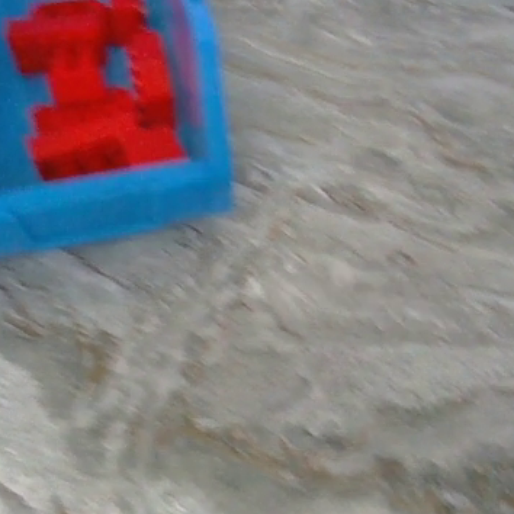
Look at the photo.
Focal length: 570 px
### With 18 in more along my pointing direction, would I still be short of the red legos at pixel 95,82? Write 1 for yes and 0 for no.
0

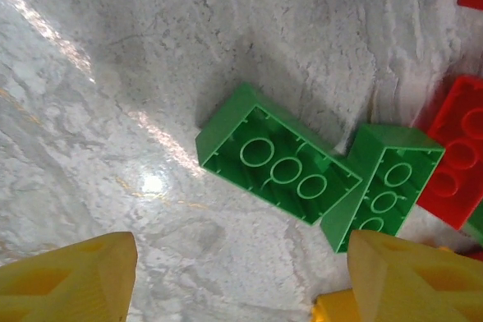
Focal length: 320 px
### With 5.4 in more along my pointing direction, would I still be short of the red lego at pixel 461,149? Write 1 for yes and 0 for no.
0

